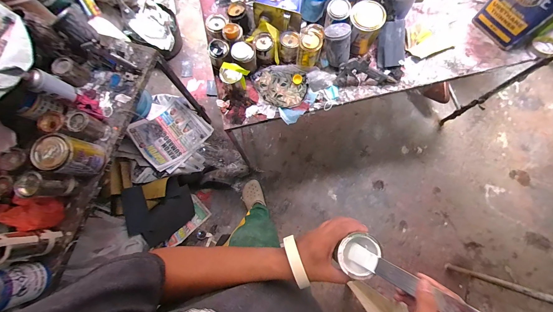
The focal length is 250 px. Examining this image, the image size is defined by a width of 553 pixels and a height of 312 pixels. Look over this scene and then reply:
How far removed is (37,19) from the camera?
2.440ft

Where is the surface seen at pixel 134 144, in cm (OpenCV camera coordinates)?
(-72.3, -5.6, 126.0)

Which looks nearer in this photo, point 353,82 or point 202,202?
point 353,82

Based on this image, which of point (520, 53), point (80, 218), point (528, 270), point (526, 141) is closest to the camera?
point (80, 218)

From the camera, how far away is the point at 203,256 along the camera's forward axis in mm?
413

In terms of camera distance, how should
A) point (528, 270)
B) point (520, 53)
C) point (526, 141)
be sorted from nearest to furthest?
point (520, 53) < point (528, 270) < point (526, 141)

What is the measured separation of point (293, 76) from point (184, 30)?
1370 millimetres

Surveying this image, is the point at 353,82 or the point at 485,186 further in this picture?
the point at 485,186

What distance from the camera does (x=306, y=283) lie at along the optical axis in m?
0.405

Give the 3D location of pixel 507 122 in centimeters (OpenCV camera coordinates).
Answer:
(145.3, -21.0, 155.9)

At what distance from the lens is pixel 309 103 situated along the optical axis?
833 mm

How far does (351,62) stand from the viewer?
2.583 feet

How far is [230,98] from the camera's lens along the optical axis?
2.829 feet

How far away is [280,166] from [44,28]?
114.7 cm

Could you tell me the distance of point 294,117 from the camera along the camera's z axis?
2.696ft

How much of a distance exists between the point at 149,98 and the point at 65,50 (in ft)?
1.787

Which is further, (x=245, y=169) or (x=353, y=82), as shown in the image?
(x=245, y=169)

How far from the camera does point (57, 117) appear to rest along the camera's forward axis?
77.5cm

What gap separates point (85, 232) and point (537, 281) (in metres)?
2.344

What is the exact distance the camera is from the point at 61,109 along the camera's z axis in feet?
2.663

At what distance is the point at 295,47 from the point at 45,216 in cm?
91.3

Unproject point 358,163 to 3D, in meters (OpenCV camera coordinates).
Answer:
(0.508, 0.047, 1.529)

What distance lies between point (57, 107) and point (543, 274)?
7.812 feet
